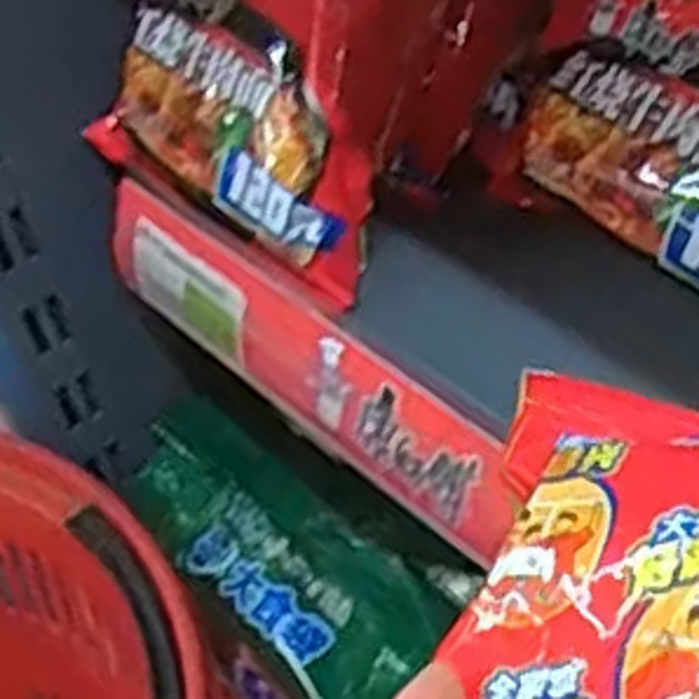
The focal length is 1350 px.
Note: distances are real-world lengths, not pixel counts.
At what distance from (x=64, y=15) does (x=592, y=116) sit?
0.222 m

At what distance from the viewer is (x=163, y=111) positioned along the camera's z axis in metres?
0.535

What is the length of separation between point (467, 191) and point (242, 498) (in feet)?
0.648

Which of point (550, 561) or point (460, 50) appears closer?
point (550, 561)

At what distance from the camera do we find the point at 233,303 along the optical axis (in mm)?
537

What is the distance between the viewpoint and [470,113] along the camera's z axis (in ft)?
1.746

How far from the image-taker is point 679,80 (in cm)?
46.0

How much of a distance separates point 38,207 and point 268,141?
148 millimetres

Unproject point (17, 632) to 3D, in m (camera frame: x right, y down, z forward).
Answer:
(-0.185, 0.158, 0.769)

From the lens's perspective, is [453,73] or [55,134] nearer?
[453,73]

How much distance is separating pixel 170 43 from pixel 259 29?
0.171 ft

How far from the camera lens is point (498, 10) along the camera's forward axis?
1.712 feet

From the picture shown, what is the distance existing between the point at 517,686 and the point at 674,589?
35 millimetres

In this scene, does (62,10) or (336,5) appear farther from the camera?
(62,10)

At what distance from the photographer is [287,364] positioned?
1.687 feet

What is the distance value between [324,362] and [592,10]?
6.34 inches

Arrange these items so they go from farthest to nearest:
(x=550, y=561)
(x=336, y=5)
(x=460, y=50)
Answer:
1. (x=460, y=50)
2. (x=336, y=5)
3. (x=550, y=561)

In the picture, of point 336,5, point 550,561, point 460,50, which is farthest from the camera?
point 460,50

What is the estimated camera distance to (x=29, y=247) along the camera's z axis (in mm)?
610

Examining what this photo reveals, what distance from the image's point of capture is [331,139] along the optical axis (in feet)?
1.578

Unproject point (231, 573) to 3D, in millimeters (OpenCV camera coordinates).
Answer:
(-54, 104, 628)

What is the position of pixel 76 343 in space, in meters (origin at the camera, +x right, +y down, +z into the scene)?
(-0.127, -0.003, 0.639)

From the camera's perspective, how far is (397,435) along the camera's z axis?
0.474 meters
